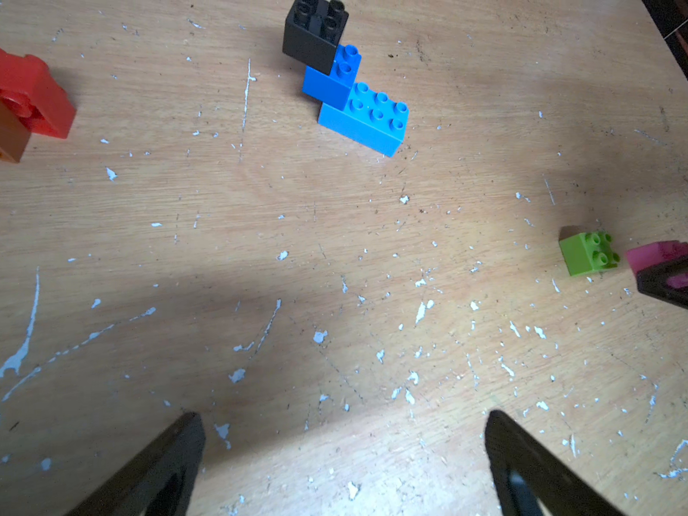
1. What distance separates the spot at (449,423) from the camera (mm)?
~185 millimeters
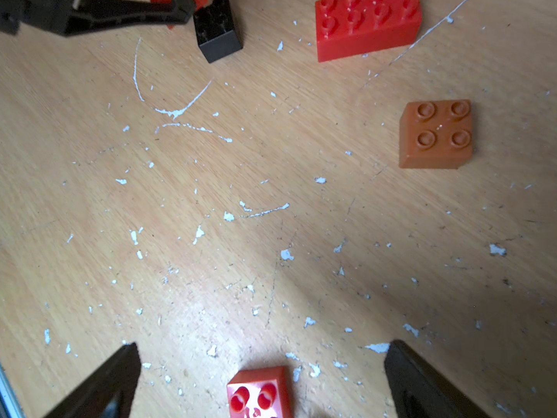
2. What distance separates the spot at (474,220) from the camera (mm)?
~159 millimeters
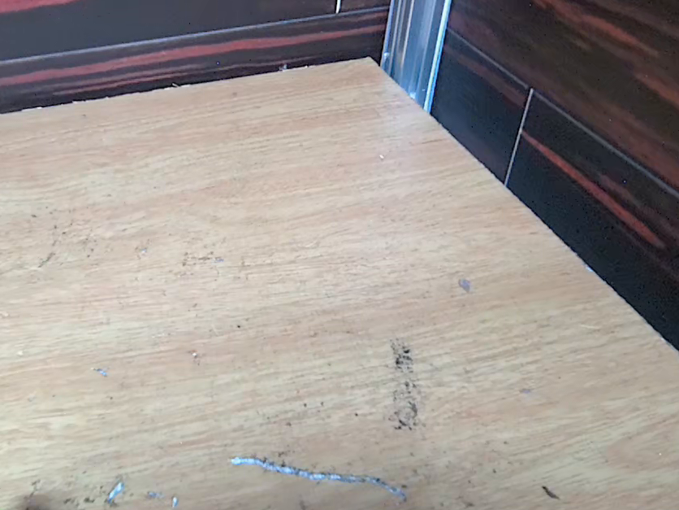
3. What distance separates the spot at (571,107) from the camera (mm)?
~363 millimeters
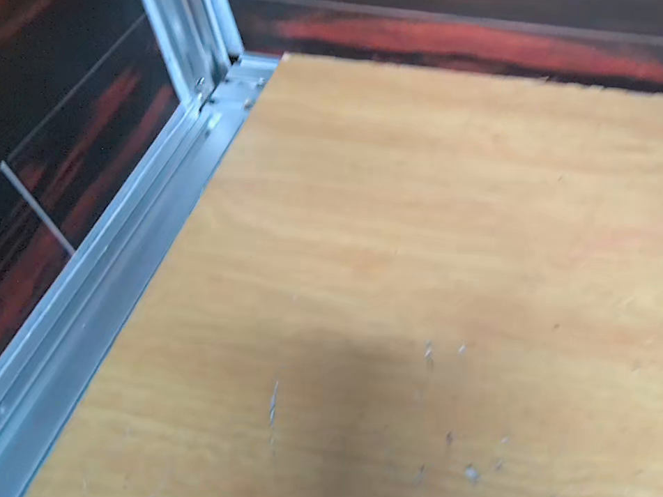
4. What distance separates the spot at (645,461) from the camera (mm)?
~199 millimeters
